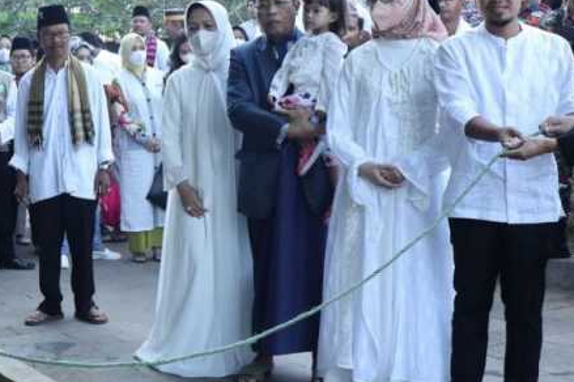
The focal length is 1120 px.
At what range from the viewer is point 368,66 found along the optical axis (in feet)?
19.2

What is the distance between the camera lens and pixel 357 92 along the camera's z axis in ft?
19.4

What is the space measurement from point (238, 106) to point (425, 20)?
3.55 ft

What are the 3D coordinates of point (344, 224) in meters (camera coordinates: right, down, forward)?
(0.29, 0.17, 5.87)

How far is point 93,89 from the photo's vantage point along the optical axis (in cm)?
822

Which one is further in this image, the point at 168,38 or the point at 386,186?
the point at 168,38

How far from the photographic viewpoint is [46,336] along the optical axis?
7286 millimetres

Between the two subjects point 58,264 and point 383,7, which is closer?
point 383,7

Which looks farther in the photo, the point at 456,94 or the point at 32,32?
the point at 32,32

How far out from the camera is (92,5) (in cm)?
1969

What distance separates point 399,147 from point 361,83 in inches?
15.2

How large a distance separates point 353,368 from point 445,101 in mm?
1428

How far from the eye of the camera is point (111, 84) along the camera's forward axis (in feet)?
34.0

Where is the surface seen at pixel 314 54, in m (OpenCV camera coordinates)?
(0.15, -0.74, 6.09)

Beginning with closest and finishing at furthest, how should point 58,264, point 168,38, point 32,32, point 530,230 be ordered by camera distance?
point 530,230
point 58,264
point 168,38
point 32,32

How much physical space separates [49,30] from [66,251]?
361 centimetres

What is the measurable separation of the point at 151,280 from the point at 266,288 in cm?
347

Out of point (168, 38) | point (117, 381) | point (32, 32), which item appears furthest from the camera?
point (32, 32)

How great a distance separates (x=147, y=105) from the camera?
11.1 metres

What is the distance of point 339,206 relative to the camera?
5.94 m

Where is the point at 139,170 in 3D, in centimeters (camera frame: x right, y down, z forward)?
(-141, -19, 1066)

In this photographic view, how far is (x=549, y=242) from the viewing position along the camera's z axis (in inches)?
210

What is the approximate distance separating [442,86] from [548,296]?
3.73 meters
